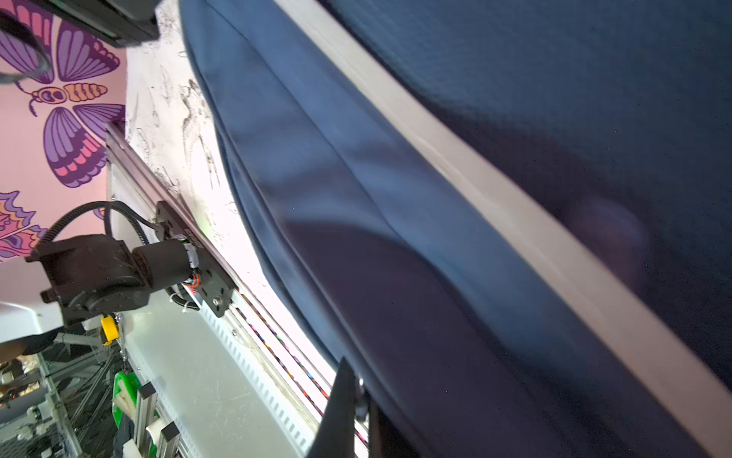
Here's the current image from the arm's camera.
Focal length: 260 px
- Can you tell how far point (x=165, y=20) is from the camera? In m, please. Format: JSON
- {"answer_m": 0.328}
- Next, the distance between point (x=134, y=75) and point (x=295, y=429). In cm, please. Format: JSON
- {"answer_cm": 54.2}
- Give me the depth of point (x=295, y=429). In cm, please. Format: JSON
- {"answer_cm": 34.6}
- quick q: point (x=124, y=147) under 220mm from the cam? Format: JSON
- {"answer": false}
